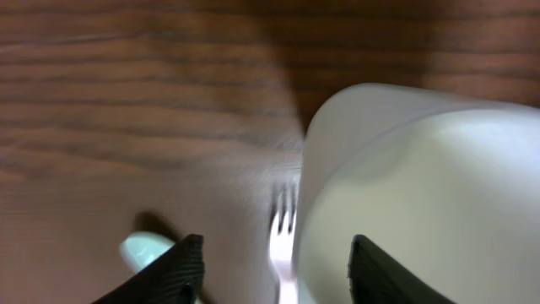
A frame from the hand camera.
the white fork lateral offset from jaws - Right by 8 mm
